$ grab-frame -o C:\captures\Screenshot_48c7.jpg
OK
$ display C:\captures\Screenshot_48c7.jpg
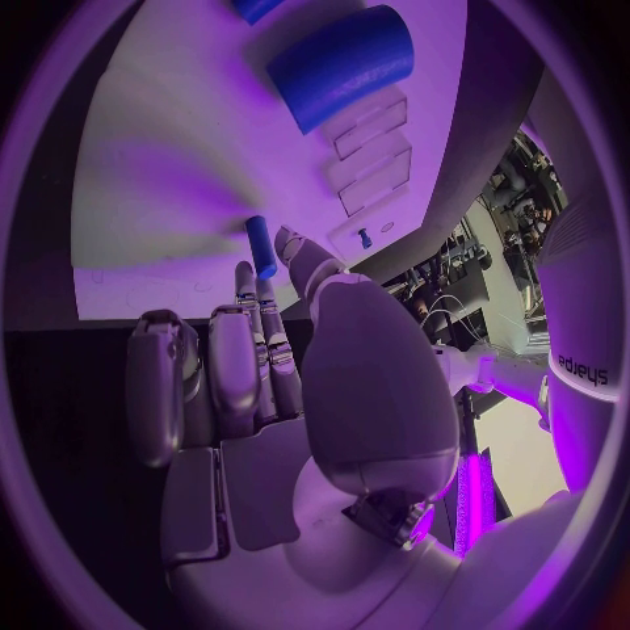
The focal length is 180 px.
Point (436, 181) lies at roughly 6.9 inches from the camera.
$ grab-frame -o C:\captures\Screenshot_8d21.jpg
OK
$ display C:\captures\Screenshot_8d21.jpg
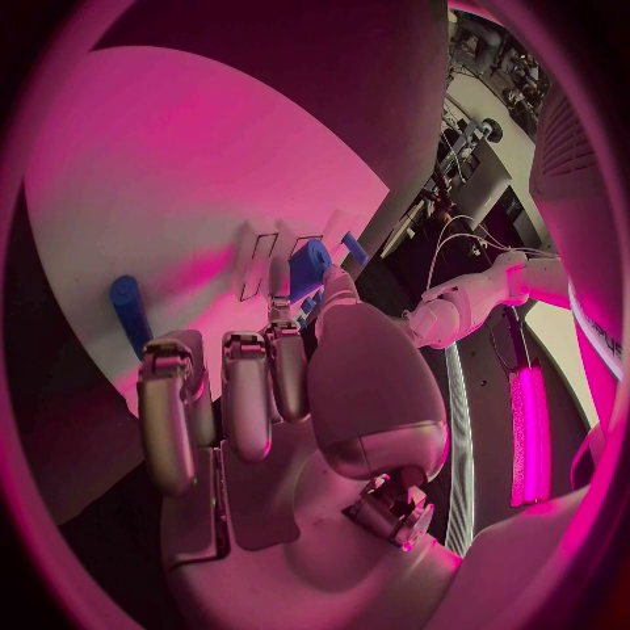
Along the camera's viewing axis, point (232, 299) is 5.8 inches out.
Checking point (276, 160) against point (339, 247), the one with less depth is point (276, 160).
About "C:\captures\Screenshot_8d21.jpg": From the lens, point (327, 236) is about 7.6 inches away.
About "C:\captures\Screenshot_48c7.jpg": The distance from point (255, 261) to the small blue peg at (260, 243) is 0.5 inches.
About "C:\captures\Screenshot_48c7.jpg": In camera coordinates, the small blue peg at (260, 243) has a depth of 4.8 inches.
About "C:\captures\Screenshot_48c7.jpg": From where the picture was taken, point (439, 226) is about 13.3 inches away.
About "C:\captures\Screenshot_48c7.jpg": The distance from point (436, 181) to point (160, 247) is 12.3 inches.
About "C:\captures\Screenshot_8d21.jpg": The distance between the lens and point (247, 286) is 5.1 inches.
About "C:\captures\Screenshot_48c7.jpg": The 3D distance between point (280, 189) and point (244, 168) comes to 1.3 inches.
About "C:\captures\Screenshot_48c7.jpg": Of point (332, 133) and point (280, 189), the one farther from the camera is point (280, 189).
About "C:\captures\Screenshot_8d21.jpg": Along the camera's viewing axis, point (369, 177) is 7.1 inches out.
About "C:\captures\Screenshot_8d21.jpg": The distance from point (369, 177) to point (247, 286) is 6.7 inches.
